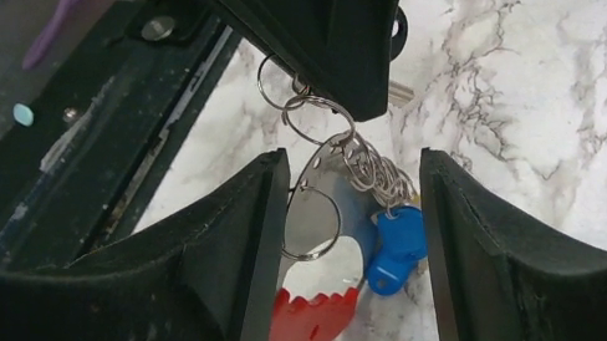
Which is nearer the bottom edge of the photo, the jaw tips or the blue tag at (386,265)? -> the blue tag at (386,265)
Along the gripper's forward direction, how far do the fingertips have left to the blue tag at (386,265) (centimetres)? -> 1.5
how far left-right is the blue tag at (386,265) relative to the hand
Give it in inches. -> right: 0.5
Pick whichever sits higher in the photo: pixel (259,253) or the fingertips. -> the fingertips
